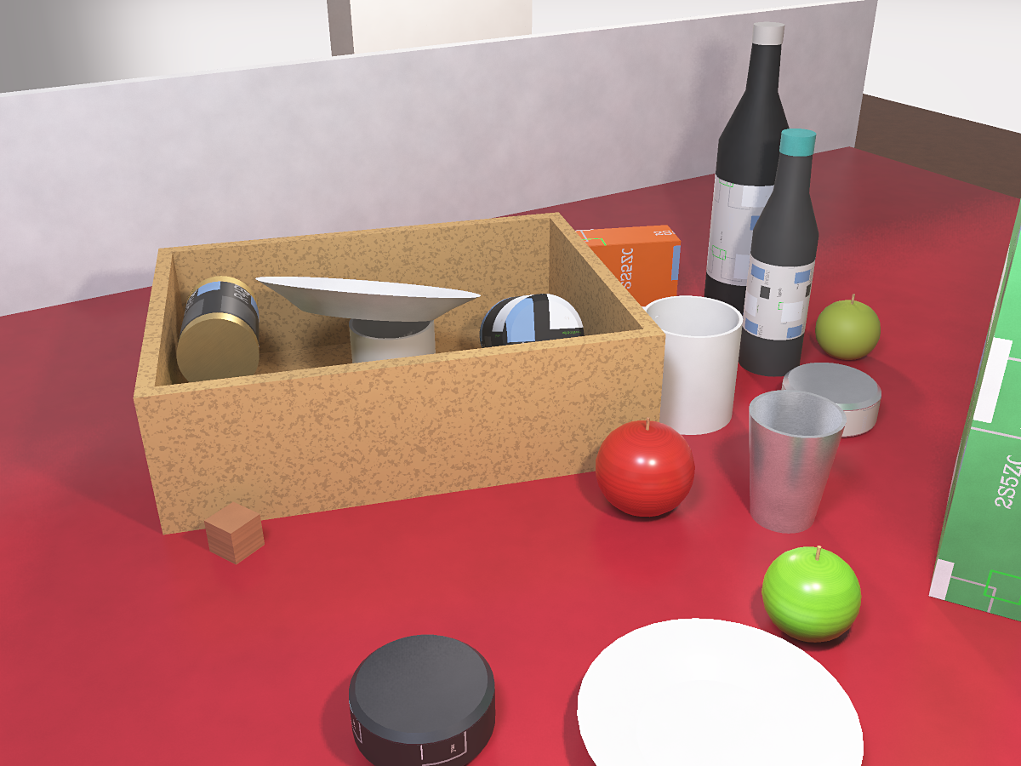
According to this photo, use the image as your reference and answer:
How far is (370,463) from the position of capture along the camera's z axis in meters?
0.78

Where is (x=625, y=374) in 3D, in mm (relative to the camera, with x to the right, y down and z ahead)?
(92, -7, 794)

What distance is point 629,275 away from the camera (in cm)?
106.8

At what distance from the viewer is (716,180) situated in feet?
3.44

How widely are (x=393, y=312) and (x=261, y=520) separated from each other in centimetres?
19.3

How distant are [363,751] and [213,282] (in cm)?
45.9

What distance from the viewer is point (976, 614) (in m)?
0.68

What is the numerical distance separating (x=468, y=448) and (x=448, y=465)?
0.069ft

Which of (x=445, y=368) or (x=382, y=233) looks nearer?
(x=445, y=368)

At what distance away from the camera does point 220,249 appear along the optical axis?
96.0 centimetres

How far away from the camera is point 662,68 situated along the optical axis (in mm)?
1423

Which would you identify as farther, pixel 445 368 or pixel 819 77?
pixel 819 77

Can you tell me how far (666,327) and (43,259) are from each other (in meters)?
0.69

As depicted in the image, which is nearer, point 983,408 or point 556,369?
point 983,408

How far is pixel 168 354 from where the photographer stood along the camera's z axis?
2.684 ft

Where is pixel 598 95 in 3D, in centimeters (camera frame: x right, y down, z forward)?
(12.2, -39.9, 138.8)

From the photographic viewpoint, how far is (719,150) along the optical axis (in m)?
1.03

